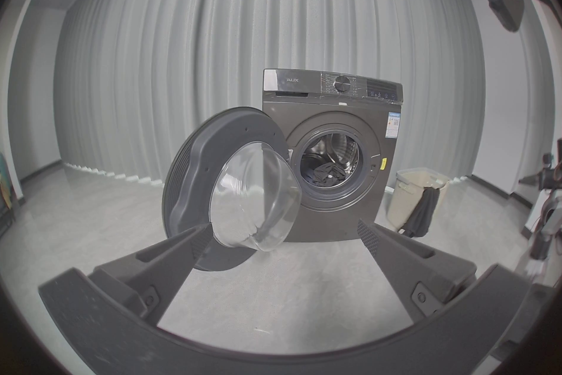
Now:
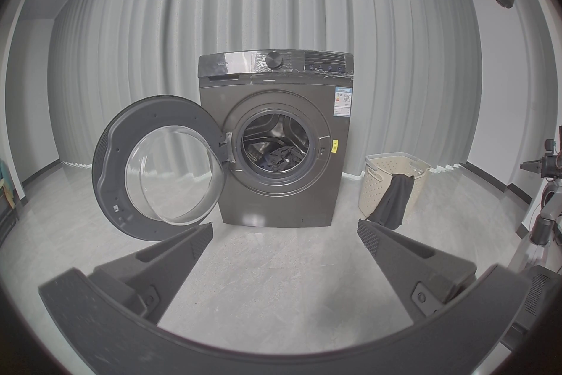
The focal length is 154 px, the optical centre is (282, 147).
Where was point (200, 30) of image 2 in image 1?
[238, 40]
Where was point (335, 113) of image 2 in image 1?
[387, 135]
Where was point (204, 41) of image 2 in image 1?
[240, 51]
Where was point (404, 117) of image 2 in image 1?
[421, 135]
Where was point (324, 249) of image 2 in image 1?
[367, 259]
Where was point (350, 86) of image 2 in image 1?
[399, 112]
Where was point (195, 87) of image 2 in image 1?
[227, 97]
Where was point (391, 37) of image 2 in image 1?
[412, 62]
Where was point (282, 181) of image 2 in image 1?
[332, 197]
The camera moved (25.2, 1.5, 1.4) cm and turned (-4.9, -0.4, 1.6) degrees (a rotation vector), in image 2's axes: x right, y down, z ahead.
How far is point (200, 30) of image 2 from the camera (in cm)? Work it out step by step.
In image 1: (238, 40)
Lens distortion: too large to triangulate
Depth by eye ≈ 84.0 cm
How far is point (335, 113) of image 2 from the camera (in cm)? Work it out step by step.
In image 1: (387, 135)
Lens distortion: too large to triangulate
Depth by eye ≈ 56.1 cm
